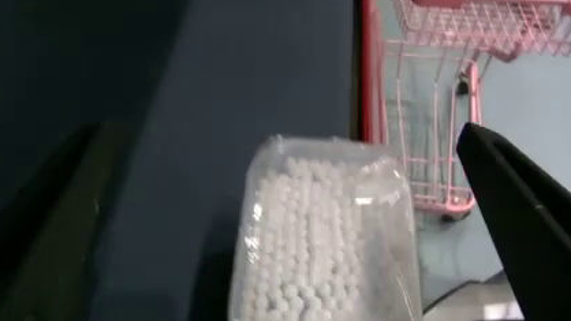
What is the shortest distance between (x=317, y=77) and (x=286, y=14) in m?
0.067

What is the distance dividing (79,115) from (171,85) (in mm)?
65

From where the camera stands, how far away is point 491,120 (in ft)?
5.036

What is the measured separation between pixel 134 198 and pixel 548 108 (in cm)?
166.7

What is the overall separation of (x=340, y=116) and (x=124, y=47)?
0.169 metres

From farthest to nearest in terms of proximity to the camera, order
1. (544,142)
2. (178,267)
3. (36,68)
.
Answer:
(544,142)
(36,68)
(178,267)

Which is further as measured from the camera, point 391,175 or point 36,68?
point 36,68

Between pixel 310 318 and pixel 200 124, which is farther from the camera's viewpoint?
pixel 200 124

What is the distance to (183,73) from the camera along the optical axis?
30.7cm

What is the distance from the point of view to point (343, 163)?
169 millimetres

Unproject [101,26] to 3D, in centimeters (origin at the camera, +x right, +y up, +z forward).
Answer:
(-14.3, 10.4, 34.0)

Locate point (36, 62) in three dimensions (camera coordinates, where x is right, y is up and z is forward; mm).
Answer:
(-185, 73, 320)

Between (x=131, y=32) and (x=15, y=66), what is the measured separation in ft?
0.290

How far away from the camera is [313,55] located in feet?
1.019

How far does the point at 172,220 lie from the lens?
0.251m

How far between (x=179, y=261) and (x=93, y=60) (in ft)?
0.566

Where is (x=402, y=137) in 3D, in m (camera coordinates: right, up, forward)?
(0.366, 0.073, 1.453)

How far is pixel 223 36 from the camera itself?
1.064 feet

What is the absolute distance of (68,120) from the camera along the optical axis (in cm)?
29.4

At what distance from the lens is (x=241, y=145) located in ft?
0.902

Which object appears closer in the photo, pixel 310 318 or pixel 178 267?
pixel 310 318

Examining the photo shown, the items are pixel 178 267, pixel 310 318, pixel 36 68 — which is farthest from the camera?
pixel 36 68

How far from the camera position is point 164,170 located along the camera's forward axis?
0.877 feet
